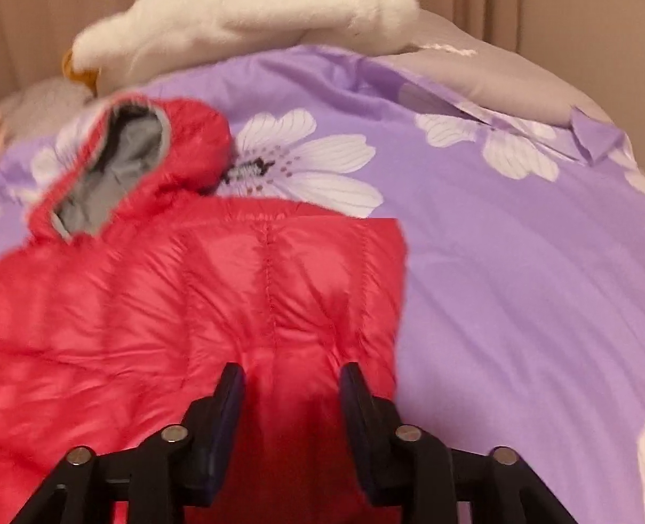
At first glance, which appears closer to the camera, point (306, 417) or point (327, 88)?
point (306, 417)

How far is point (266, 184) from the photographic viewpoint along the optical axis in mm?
255

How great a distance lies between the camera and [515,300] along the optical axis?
0.17m

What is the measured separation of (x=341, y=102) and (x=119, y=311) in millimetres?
314

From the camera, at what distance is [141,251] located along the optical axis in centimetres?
15.2

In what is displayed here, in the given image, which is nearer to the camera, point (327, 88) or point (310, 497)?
point (310, 497)

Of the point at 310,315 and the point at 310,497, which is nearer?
the point at 310,497

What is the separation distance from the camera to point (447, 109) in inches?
12.76

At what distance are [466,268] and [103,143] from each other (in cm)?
36.5

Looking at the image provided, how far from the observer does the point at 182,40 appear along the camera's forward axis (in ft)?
1.11

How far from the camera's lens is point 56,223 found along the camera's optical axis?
215mm

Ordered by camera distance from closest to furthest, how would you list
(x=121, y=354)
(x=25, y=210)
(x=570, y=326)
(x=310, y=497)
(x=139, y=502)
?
(x=139, y=502) → (x=310, y=497) → (x=121, y=354) → (x=570, y=326) → (x=25, y=210)

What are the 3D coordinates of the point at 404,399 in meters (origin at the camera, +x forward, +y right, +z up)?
(0.132, 0.037, -0.060)

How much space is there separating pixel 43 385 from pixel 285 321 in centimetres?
12.1

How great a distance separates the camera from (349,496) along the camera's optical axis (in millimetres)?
88

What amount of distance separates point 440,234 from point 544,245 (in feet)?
0.27

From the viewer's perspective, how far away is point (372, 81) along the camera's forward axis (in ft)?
1.08

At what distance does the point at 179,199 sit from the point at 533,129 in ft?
1.33

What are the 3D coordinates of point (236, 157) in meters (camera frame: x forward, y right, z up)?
(0.305, -0.084, 0.105)

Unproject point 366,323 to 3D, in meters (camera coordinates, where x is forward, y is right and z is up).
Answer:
(0.123, 0.017, -0.023)

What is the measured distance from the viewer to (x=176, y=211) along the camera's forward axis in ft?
0.68

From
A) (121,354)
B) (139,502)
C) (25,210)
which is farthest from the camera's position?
(25,210)

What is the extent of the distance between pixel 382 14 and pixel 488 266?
0.36 meters
